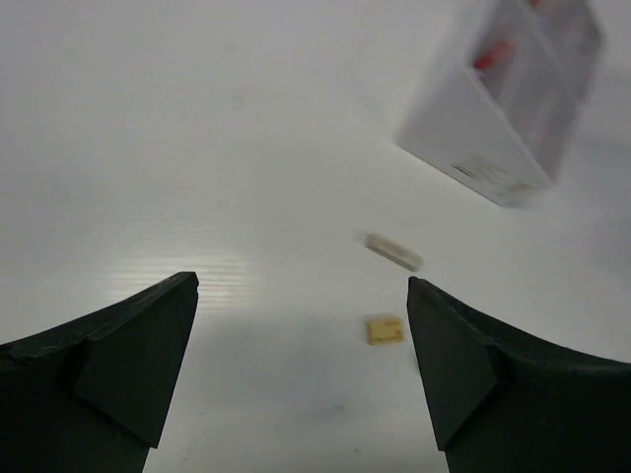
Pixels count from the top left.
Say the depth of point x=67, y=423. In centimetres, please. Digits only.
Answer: 7.4
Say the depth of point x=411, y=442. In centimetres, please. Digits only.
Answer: 35.0
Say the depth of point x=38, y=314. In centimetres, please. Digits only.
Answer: 30.7
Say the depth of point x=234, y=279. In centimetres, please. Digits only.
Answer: 34.4
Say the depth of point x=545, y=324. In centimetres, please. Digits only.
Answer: 40.3
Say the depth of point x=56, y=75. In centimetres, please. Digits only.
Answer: 34.5
